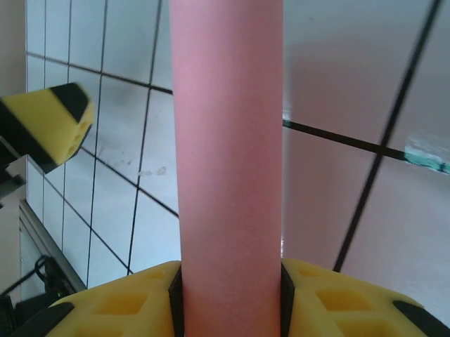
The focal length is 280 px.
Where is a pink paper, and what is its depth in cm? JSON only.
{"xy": [227, 41], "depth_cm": 6.0}
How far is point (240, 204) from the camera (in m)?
0.064
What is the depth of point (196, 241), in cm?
6.8
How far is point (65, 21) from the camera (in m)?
0.368
